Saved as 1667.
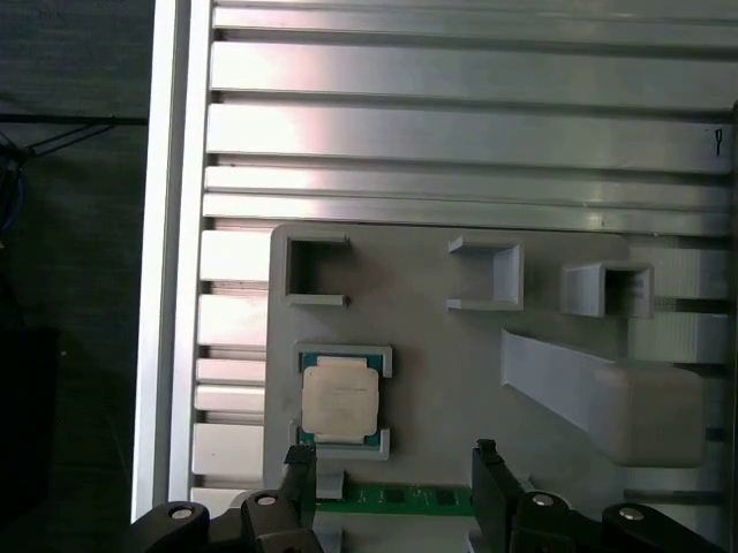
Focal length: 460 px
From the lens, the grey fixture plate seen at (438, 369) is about 27 centimetres away.
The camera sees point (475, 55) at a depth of 29 centimetres.
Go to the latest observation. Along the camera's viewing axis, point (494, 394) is 27 centimetres out.
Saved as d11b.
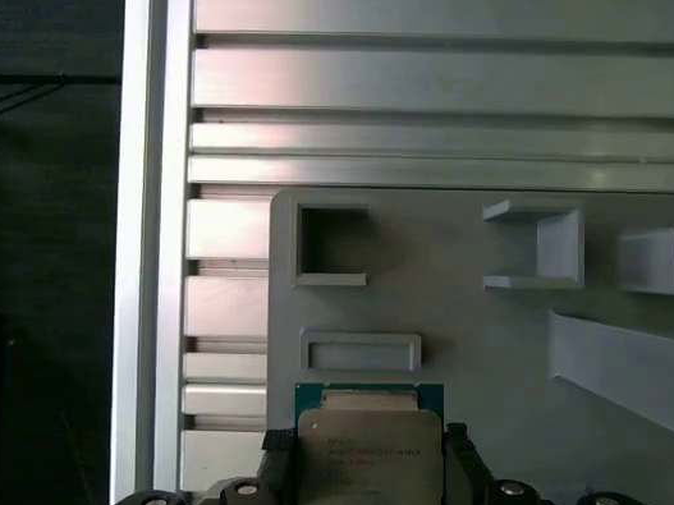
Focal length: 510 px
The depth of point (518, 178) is 26 centimetres.
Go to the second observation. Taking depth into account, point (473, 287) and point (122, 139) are 20 centimetres apart.
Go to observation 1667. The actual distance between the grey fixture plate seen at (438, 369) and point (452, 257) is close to 7 centimetres.
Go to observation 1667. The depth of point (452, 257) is 28 centimetres.
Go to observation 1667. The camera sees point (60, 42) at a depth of 117 centimetres.
